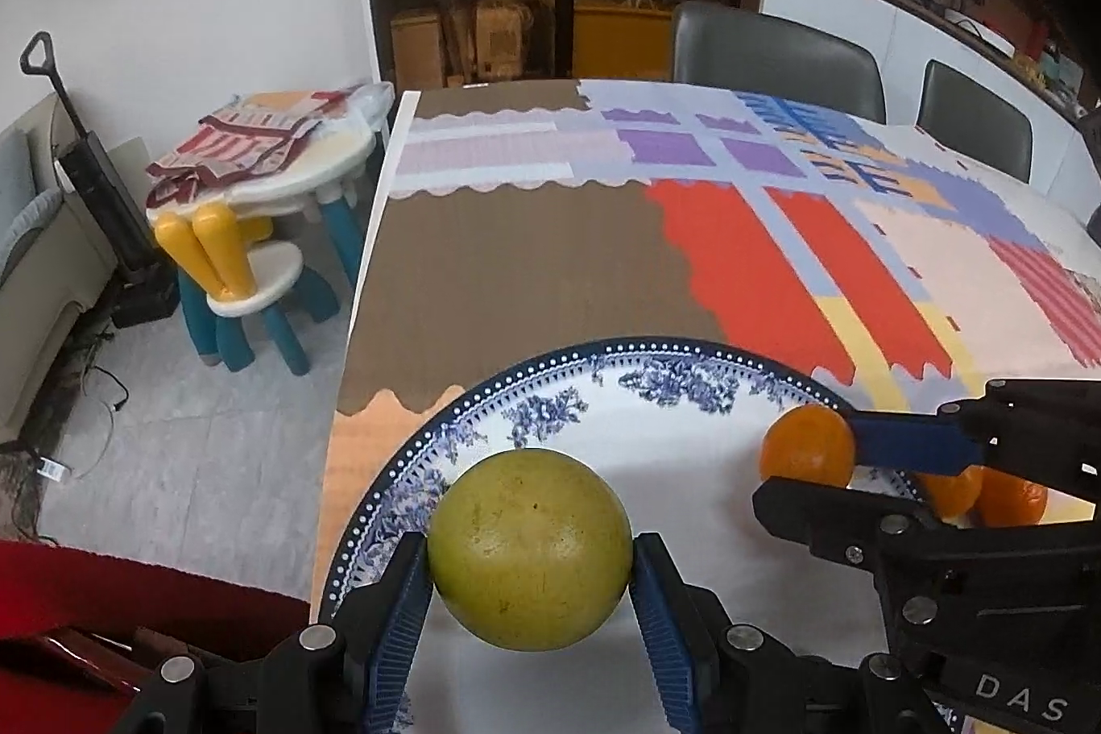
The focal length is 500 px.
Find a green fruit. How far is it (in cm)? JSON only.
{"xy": [528, 541], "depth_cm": 9.4}
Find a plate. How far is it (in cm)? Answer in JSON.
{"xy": [672, 420], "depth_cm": 17.4}
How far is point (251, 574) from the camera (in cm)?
85.1
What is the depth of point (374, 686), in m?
0.067
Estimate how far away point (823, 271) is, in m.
0.243
